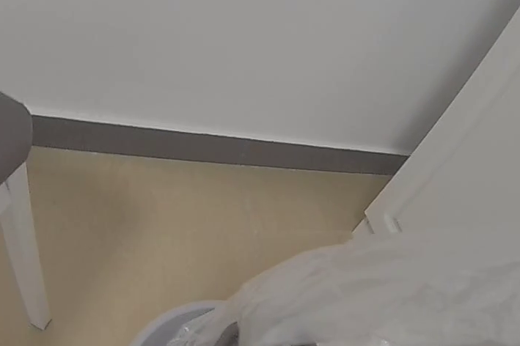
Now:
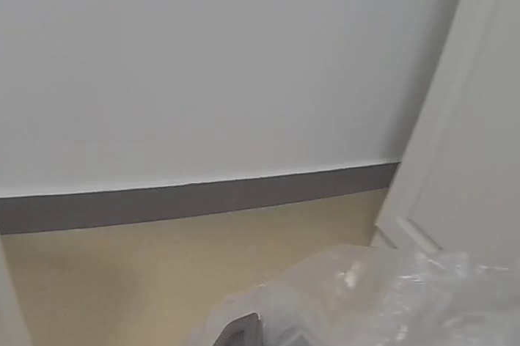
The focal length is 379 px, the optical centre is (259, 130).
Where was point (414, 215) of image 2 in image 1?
[401, 215]
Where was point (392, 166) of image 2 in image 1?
[400, 159]
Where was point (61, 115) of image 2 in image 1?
[98, 53]
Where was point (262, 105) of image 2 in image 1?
[288, 77]
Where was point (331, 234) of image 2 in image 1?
[323, 207]
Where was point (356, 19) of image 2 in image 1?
[399, 16]
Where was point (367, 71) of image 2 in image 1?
[397, 66]
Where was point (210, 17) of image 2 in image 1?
out of view
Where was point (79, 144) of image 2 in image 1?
[110, 81]
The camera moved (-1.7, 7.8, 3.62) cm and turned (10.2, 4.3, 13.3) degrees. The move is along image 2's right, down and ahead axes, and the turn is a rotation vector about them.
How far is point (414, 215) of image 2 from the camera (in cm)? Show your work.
In image 1: (401, 215)
Lens distortion: too large to triangulate
Depth by eye ≈ 70.4 cm
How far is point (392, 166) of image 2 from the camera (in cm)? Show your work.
In image 1: (400, 159)
Lens distortion: too large to triangulate
Depth by eye ≈ 106.4 cm
